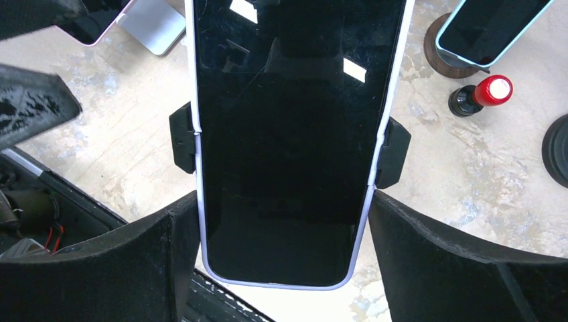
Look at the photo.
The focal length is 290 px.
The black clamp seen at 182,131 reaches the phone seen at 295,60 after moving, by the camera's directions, 0.04 m to the right, 0.02 m up and 0.01 m back.
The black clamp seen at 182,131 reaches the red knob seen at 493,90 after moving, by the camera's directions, 0.28 m to the right, 0.07 m up and 0.22 m forward.
